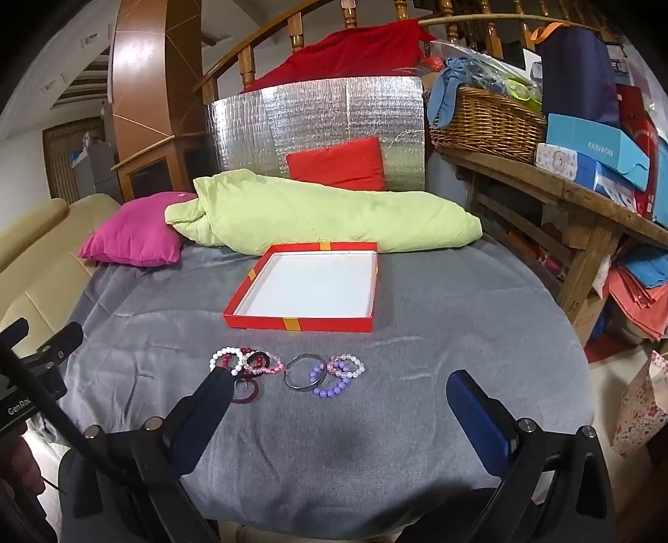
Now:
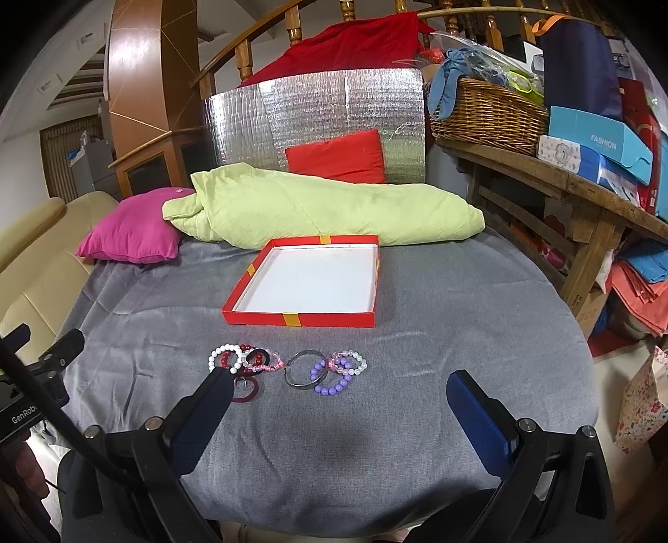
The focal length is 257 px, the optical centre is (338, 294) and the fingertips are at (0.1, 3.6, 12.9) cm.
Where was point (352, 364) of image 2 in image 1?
[350, 367]
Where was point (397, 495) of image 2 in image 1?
[393, 495]
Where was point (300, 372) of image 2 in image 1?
[300, 375]
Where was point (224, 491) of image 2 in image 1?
[224, 490]
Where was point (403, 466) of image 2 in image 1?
[400, 466]
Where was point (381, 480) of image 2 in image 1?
[378, 480]
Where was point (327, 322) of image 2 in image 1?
[327, 326]
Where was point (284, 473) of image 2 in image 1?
[283, 473]
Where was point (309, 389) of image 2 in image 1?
[308, 391]
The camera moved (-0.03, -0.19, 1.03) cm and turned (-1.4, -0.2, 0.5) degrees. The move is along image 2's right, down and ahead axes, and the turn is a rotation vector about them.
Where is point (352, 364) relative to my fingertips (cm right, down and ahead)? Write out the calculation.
In image 1: (350, 367)
Lens distortion: small
Corrected for the turn = (350, 367) rotated by (1.4, 0.2, -0.5) degrees = (351, 360)
Parallax in y = 360 - 364 = -4 px, too small to triangulate
Estimated depth ≈ 33.4 cm
Right of the camera ≈ 1.9 cm
Down from the camera ≈ 9.3 cm
Offset = (right, down, depth) - fingertips = (1.9, 9.3, 33.4) - (0.1, 3.6, 12.9) = (1.8, 5.7, 20.5) cm
If I closed now, would that point be between the fingertips? no
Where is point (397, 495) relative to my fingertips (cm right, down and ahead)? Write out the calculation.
In image 1: (393, 495)
Lens distortion: too large to triangulate
Estimated depth ≈ 20.4 cm
Right of the camera ≈ 6.2 cm
Down from the camera ≈ 21.2 cm
Offset = (right, down, depth) - fingertips = (6.2, 21.2, 20.4) - (0.1, 3.6, 12.9) = (6.1, 17.6, 7.5) cm
If I closed now, would that point be between the fingertips? no
